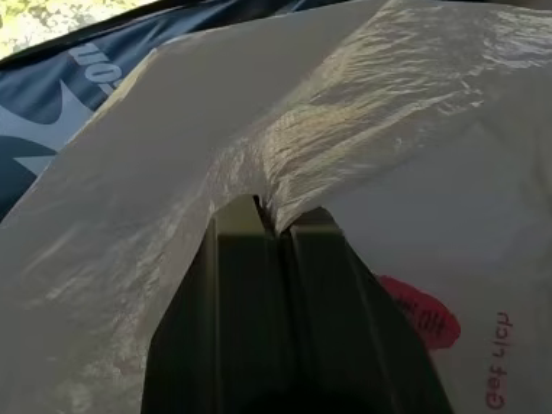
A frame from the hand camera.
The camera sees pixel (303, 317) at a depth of 2.6 in.
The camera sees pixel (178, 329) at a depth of 2.6 in.
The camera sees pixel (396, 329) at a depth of 2.6 in.
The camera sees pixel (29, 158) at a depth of 15.2 in.
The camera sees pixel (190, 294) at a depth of 2.7 in.
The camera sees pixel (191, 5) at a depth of 19.6 in.
